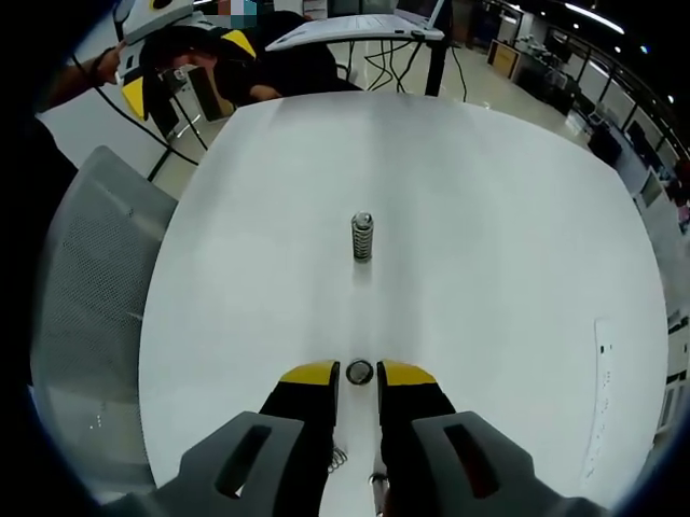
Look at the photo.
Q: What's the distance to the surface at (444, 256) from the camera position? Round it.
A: 20 cm
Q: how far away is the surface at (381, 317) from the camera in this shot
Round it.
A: 18 cm
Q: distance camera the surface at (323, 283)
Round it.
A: 20 cm
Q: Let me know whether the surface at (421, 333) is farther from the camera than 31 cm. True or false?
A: false
